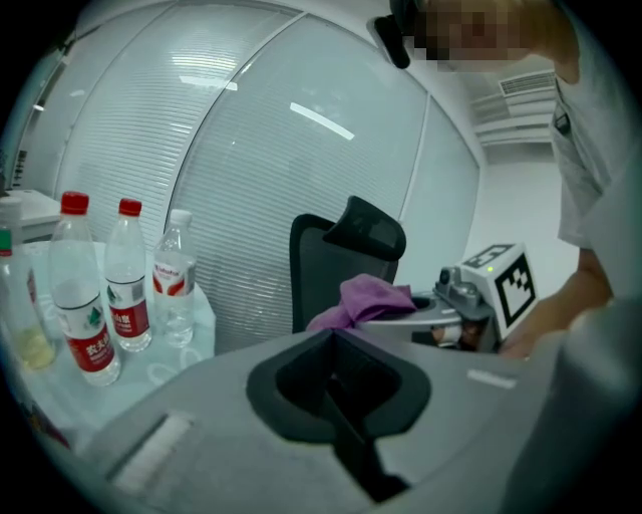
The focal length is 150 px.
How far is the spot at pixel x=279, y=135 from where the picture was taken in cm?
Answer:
Roughly 56 centimetres.
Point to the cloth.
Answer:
x=366, y=300
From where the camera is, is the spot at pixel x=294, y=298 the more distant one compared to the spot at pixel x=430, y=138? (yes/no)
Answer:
No.
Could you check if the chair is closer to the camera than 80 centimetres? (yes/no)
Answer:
Yes.
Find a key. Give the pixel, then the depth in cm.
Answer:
No key visible.
